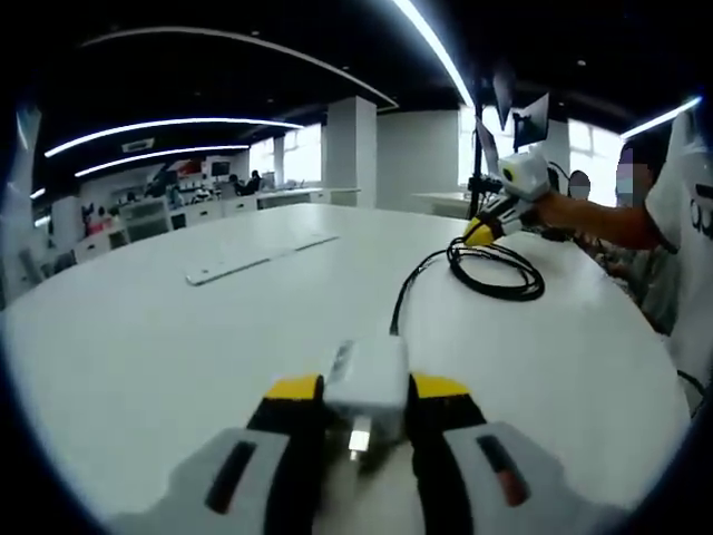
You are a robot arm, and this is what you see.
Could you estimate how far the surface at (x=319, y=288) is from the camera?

It's about 25.6 cm away.

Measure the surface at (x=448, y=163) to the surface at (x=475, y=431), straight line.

~500.9 cm

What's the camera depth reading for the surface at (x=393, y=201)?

510.8 cm or so.

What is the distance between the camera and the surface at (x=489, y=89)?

The surface at (x=489, y=89) sits about 54.0 cm away.

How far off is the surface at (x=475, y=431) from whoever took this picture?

5.5 cm, roughly.

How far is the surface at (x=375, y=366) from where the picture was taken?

Approximately 9.2 cm.

